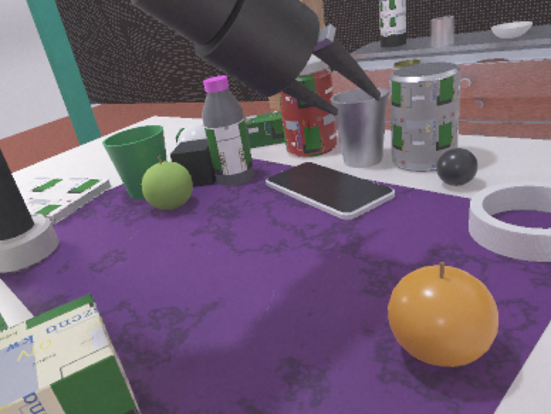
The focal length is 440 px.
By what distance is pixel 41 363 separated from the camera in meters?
0.218

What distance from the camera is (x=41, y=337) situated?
0.775ft

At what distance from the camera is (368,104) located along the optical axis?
53.1 centimetres

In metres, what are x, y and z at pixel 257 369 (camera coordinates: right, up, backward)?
(-0.012, -0.110, -0.297)

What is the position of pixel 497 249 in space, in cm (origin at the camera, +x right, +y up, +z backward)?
(17.9, -3.5, -37.4)

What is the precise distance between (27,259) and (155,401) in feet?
0.900

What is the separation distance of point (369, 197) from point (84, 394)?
34.7 centimetres

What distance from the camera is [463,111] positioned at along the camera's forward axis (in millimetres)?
1523

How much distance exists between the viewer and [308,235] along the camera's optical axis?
1.459 ft

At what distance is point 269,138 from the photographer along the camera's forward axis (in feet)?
2.319

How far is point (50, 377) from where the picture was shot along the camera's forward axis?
0.681ft

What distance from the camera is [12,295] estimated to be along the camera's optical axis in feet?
1.400

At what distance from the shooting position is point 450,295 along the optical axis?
256mm

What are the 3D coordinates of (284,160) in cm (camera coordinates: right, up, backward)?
(1.2, 6.8, -64.6)
